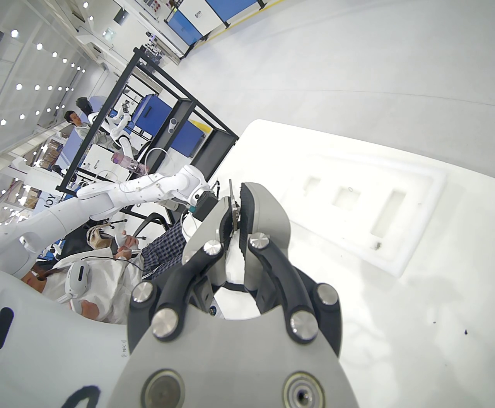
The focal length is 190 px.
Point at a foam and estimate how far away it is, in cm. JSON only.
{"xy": [412, 219], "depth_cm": 31.1}
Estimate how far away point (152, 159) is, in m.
1.177
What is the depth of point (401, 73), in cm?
103.7
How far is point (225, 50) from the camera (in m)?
3.349
